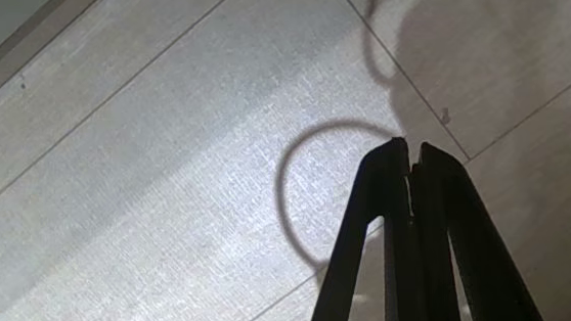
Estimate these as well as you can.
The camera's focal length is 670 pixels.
Report the depth value at pixel (304, 77).
A: 10.4 centimeters
B: 22.2 centimeters
C: 47.6 centimeters
C

Now find how far pixel (176, 155) is from pixel (291, 126).
A: 2.2 centimeters
B: 17.4 centimeters
C: 4.4 centimeters
D: 8.8 centimeters
D

Find the real distance, not the image one, between pixel (162, 33) and pixel (304, 77).
A: 3.7 centimeters
B: 10.3 centimeters
C: 2.2 centimeters
D: 6.2 centimeters
B

How far does the camera sit from pixel (162, 33)?
A: 201.6 centimeters
B: 98.5 centimeters
C: 412.9 centimeters
D: 48.1 centimeters
D

Quick sanity check: pixel (249, 179) more than 80 centimeters out from the camera?
A: No
B: Yes
A

